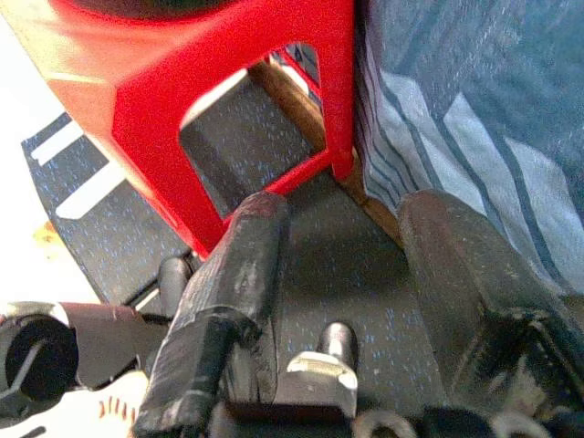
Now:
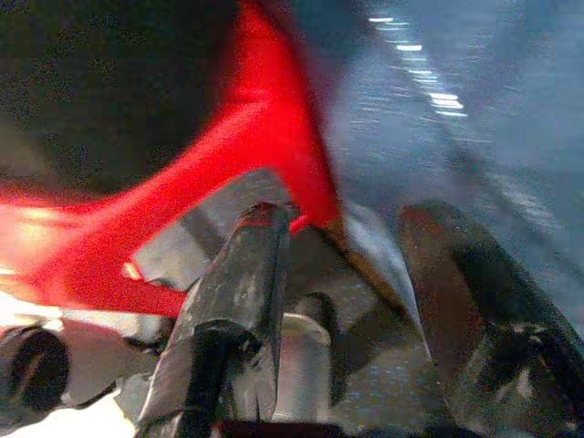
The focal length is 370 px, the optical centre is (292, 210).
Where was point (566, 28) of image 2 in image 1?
out of view
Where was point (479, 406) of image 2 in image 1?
on the gripper
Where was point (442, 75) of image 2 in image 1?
out of view
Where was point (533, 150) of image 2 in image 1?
out of view
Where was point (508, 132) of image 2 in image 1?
out of view
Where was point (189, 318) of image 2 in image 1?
on the gripper
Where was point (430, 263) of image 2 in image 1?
on the gripper
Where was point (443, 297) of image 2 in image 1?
on the gripper
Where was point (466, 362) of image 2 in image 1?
on the gripper
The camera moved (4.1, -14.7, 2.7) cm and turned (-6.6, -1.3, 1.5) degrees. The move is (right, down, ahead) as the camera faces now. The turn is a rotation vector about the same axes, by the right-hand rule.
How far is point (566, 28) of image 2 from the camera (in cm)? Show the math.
Match in image 1: out of view, so can't triangulate
Estimated depth ≈ 9.2 cm
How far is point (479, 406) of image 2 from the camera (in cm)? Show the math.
Match in image 1: it moves with the camera, so can't triangulate
Estimated depth ≈ 6.5 cm
